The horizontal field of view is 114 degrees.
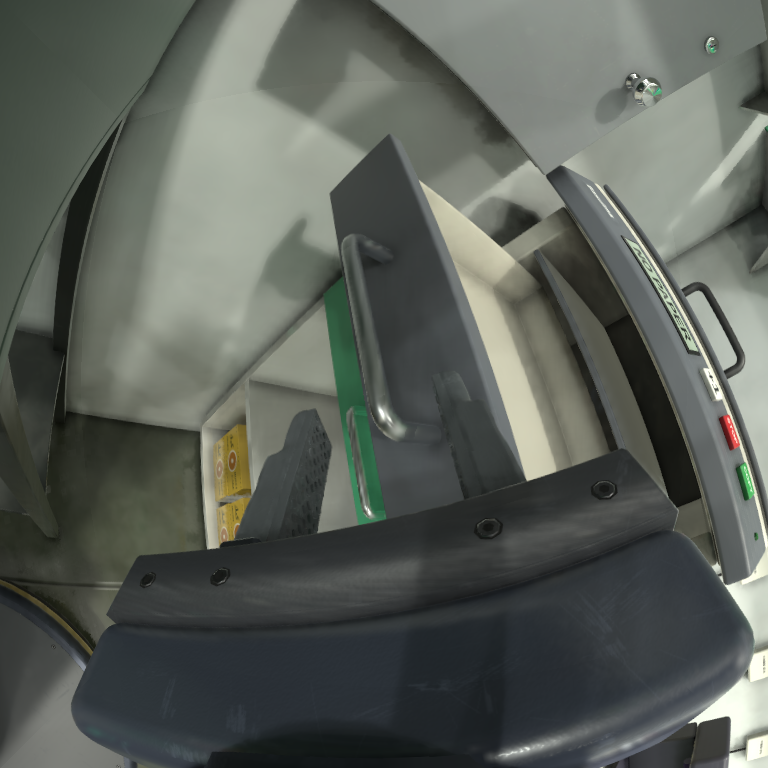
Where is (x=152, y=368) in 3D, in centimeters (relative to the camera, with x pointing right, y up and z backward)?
(-47.3, 3.2, -69.0)

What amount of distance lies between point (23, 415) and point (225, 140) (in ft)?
1.711

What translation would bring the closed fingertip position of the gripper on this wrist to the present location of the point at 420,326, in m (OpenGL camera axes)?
(0.022, 0.043, -0.052)

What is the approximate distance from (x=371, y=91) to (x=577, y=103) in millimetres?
205

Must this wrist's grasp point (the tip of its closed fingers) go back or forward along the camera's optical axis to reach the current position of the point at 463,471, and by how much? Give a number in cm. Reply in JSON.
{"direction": "back", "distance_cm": 6.3}

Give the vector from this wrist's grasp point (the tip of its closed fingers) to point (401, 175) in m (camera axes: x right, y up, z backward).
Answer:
(0.014, 0.159, -0.089)

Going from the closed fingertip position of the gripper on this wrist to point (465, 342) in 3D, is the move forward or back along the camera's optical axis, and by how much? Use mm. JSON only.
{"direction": "forward", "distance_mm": 29}

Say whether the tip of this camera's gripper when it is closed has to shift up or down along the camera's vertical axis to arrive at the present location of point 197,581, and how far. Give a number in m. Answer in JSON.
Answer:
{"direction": "down", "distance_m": 0.027}

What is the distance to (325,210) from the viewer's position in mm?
456

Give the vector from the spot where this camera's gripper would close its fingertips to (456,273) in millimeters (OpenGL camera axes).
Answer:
(43, 74, -54)

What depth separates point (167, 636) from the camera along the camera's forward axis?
0.050 metres

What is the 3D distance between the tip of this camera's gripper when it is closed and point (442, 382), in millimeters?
31

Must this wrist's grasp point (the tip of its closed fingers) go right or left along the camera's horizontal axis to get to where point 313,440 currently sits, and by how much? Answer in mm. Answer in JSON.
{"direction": "left", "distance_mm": 24}

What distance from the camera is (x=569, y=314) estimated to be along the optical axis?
394 millimetres

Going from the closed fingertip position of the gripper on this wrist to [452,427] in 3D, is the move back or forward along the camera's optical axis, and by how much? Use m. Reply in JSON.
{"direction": "back", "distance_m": 0.044}

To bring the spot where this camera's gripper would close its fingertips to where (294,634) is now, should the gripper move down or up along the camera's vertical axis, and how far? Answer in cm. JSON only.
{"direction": "down", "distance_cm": 2.6}

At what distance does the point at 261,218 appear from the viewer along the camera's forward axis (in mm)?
444

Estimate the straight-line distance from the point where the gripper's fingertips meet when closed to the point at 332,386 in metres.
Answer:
0.715

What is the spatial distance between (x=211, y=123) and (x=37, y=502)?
1.510 ft

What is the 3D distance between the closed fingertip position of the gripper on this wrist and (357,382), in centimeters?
32.2
